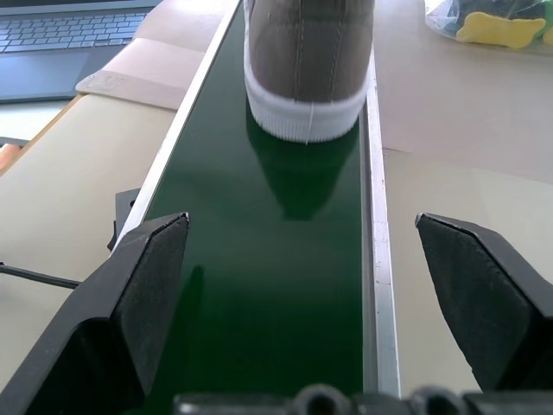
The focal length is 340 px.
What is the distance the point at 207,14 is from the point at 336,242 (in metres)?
0.362

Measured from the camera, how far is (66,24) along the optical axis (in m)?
0.541

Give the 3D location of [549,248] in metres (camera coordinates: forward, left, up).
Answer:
(0.189, -0.155, -0.022)

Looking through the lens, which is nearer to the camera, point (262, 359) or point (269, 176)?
point (262, 359)

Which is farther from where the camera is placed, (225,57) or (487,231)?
(225,57)

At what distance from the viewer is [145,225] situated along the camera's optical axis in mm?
85

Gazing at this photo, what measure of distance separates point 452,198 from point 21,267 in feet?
0.828

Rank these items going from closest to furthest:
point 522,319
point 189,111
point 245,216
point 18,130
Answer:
point 522,319 < point 245,216 < point 189,111 < point 18,130

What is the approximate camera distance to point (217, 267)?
11.2 cm

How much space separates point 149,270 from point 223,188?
0.064 metres

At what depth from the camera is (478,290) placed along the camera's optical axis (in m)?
0.074

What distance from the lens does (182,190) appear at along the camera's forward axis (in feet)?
0.430

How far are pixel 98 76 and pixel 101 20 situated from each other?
0.332 meters

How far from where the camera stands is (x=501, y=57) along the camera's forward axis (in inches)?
12.57

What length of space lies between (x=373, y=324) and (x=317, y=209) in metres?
0.044

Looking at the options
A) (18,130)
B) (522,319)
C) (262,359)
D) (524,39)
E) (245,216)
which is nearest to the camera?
(522,319)

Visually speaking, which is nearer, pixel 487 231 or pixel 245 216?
pixel 487 231

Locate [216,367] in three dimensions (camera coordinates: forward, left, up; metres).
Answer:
(0.093, 0.016, -0.043)

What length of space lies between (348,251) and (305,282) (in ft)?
0.061

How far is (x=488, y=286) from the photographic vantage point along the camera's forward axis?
2.78 inches

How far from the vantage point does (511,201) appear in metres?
0.212

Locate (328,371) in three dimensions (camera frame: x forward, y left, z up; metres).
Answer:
(0.093, -0.015, -0.044)

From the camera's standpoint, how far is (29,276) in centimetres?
17.7
